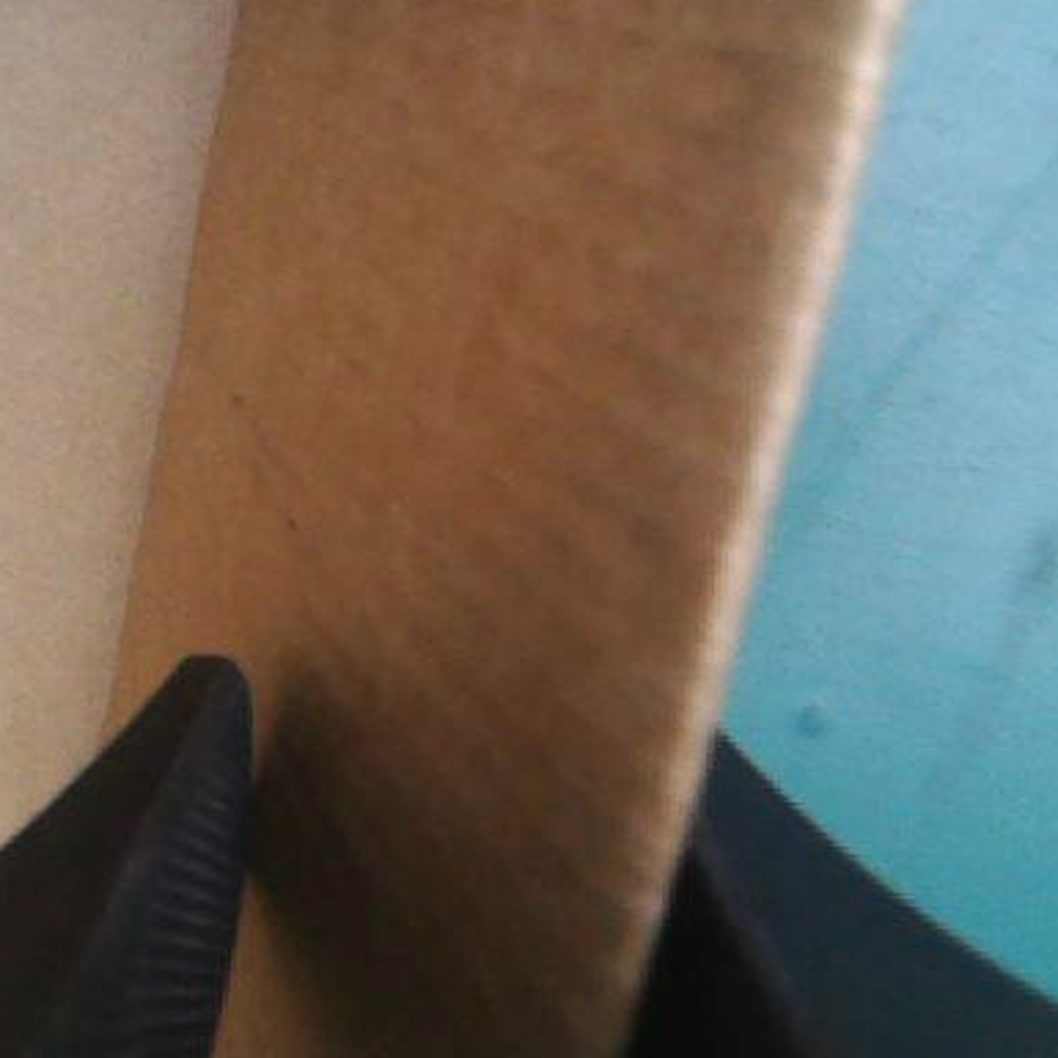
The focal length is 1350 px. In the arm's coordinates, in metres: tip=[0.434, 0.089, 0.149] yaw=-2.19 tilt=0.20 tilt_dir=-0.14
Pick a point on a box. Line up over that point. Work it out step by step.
Box: pixel (114, 243)
Going straight down, the gripper lands at: (421, 757)
Gap right in the picture ≈ -0.045 m
Gap up in the picture ≈ 0.041 m
Picture right, in the arm's axes = (cos(yaw), sin(yaw)) = (cos(-2.19), sin(-2.19)) = (-0.580, -0.814)
Picture up, in the arm's axes = (-sin(yaw), cos(yaw)) = (0.814, -0.580)
Move = gap right · picture right + gap up · picture up = -0.045 · (-0.580, -0.814) + 0.041 · (0.814, -0.580) = (0.059, 0.013) m
Target = tip + move = (0.434, 0.089) + (0.059, 0.013) = (0.493, 0.102) m
Length of the move = √(0.059² + 0.013²) = 0.060 m
Already lined up (within 0.02 m)? 0.060 ≥ 0.02, so no
